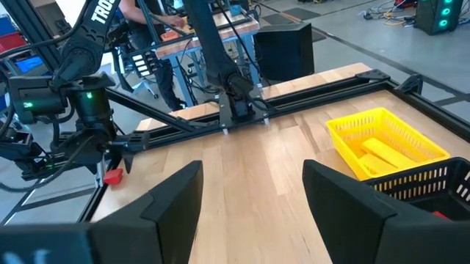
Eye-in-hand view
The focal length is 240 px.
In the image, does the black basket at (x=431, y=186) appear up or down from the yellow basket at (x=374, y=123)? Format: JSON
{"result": "down"}
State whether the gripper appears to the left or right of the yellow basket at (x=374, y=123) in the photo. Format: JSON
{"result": "left"}
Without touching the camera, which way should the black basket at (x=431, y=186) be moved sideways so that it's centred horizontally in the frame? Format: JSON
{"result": "left"}
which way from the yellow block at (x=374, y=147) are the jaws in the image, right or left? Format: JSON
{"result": "left"}
